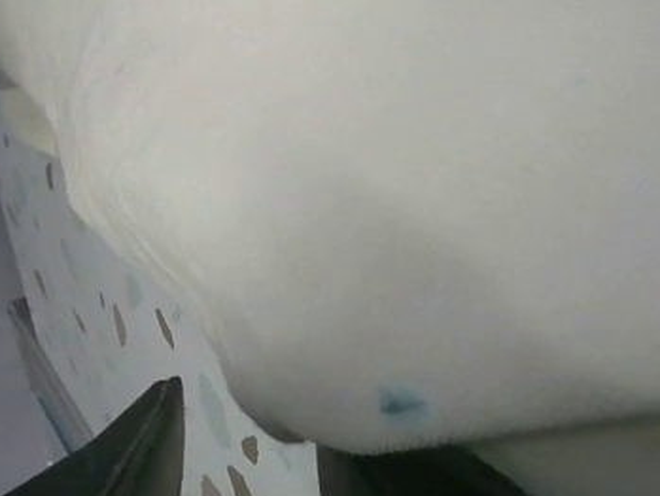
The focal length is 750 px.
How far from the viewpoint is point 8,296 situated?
49.5 cm

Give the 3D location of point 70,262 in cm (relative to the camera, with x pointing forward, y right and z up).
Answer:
(32.0, -11.4, -0.6)

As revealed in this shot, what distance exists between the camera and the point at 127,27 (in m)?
0.15

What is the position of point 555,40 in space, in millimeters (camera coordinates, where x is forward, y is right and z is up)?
(81, 23, 21)

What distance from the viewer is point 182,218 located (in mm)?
120

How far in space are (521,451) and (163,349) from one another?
15.8cm

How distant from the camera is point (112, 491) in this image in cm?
8.6

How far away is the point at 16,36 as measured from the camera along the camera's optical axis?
20.7 cm

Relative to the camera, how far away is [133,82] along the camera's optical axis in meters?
0.14

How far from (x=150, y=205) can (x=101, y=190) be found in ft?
0.09

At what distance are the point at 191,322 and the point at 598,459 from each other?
0.436ft

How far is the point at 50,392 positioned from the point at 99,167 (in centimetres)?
37.8

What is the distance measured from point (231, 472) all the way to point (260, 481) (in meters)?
0.02

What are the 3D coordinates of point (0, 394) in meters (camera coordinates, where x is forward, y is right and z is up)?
(0.527, -0.245, -0.109)

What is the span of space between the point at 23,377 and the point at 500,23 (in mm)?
526

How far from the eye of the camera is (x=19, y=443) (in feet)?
1.82

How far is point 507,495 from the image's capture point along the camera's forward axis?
3.55 inches

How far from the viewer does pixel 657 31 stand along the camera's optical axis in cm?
7.2
